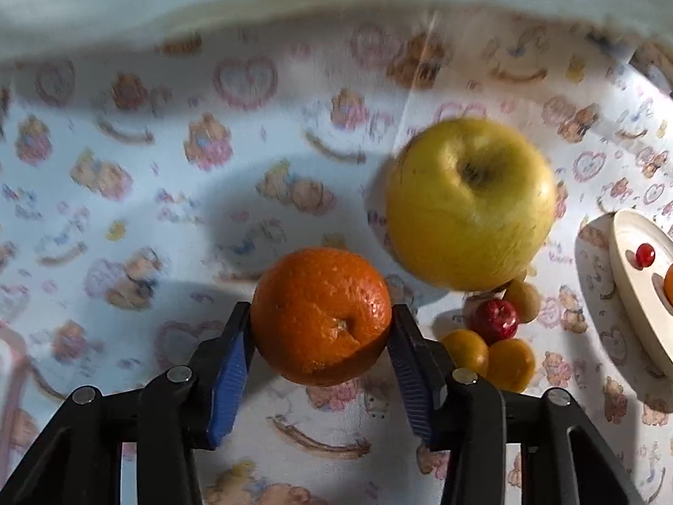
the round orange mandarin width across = 45 millimetres
